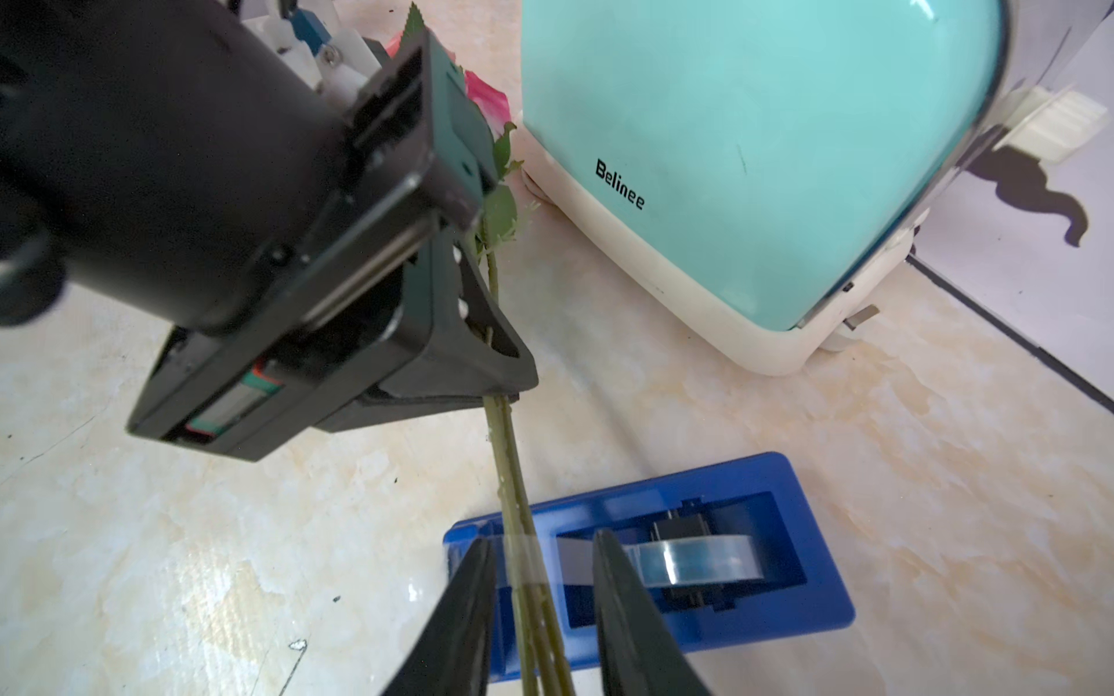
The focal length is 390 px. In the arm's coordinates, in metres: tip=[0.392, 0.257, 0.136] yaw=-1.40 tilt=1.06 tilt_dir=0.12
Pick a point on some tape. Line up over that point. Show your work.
Tape: pixel (700, 559)
Going straight down, the gripper lands at: (541, 564)
Error right in the picture ≈ 0.055 m
Error up in the picture ≈ 0.004 m
Picture right, in the arm's axes = (cos(yaw), sin(yaw)) = (cos(-1.40), sin(-1.40)) = (0.170, -0.985)
Picture up, in the arm's axes = (-sin(yaw), cos(yaw)) = (0.985, 0.170)
Move = error right * picture right + error up * picture up = 0.055 * (0.170, -0.985) + 0.004 * (0.985, 0.170) = (0.013, -0.053) m
Target = tip + move = (0.392, 0.257) + (0.013, -0.053) = (0.405, 0.204) m
Length of the move = sqrt(0.013^2 + (-0.053)^2) = 0.055 m
Lined up already (within 0.02 m)? 0.055 >= 0.02, so no
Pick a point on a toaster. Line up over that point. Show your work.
Toaster: pixel (753, 149)
Going straight down, the gripper lands at: (541, 564)
Error right in the picture ≈ 0.093 m
Error up in the picture ≈ 0.150 m
Picture right, in the arm's axes = (cos(yaw), sin(yaw)) = (cos(-1.40), sin(-1.40)) = (0.170, -0.985)
Picture up, in the arm's axes = (-sin(yaw), cos(yaw)) = (0.985, 0.170)
Move = error right * picture right + error up * picture up = 0.093 * (0.170, -0.985) + 0.150 * (0.985, 0.170) = (0.164, -0.066) m
Target = tip + move = (0.392, 0.257) + (0.164, -0.066) = (0.556, 0.191) m
Length of the move = sqrt(0.164^2 + (-0.066)^2) = 0.177 m
Lined up already (within 0.02 m)? 0.177 >= 0.02, so no
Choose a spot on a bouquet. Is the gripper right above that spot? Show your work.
Bouquet: pixel (509, 469)
Going straight down, the gripper lands at: (541, 564)
Error right in the picture ≈ -0.010 m
Error up in the picture ≈ 0.025 m
Picture right, in the arm's axes = (cos(yaw), sin(yaw)) = (cos(-1.40), sin(-1.40)) = (0.170, -0.985)
Picture up, in the arm's axes = (-sin(yaw), cos(yaw)) = (0.985, 0.170)
Move = error right * picture right + error up * picture up = -0.010 * (0.170, -0.985) + 0.025 * (0.985, 0.170) = (0.023, 0.014) m
Target = tip + move = (0.392, 0.257) + (0.023, 0.014) = (0.415, 0.271) m
Length of the move = sqrt(0.023^2 + 0.014^2) = 0.027 m
Lined up (within 0.02 m)? 0.027 >= 0.02, so no
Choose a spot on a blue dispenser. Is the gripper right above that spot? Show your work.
Blue dispenser: pixel (814, 542)
Going straight down, the gripper lands at: (541, 564)
Error right in the picture ≈ 0.109 m
Error up in the picture ≈ 0.012 m
Picture right, in the arm's axes = (cos(yaw), sin(yaw)) = (cos(-1.40), sin(-1.40)) = (0.170, -0.985)
Picture up, in the arm's axes = (-sin(yaw), cos(yaw)) = (0.985, 0.170)
Move = error right * picture right + error up * picture up = 0.109 * (0.170, -0.985) + 0.012 * (0.985, 0.170) = (0.030, -0.105) m
Target = tip + move = (0.392, 0.257) + (0.030, -0.105) = (0.422, 0.152) m
Length of the move = sqrt(0.030^2 + (-0.105)^2) = 0.109 m
Lined up (within 0.02 m)? 0.109 >= 0.02, so no
